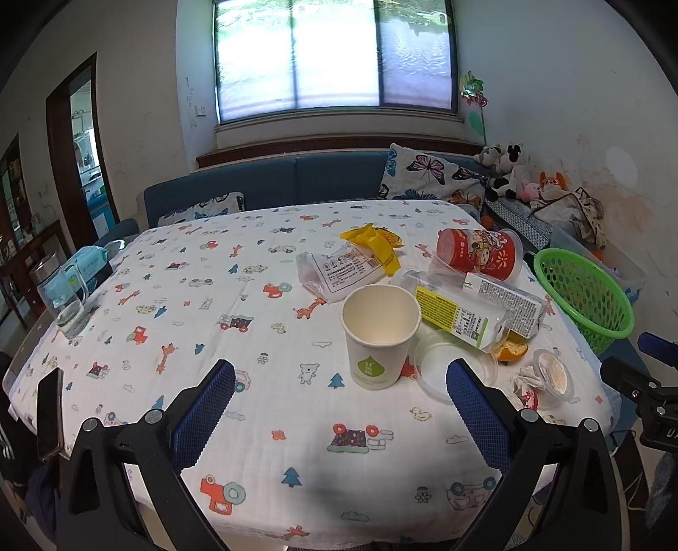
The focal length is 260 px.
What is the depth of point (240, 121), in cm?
168.4
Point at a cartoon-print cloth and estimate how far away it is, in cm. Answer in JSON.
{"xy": [309, 458], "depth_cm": 18.6}
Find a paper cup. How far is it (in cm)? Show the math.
Pixel: (380, 316)
Edges: (354, 380), (392, 285)
Size in the image = sqrt((392 - 354)**2 + (380 - 285)**2) = 102 px
Real size ~ 9.7 cm
Distance = focal length * real size / size in the image = 260 * 9.7 / 102 = 24.7 cm
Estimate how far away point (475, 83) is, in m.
1.012
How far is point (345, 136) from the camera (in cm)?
145.6
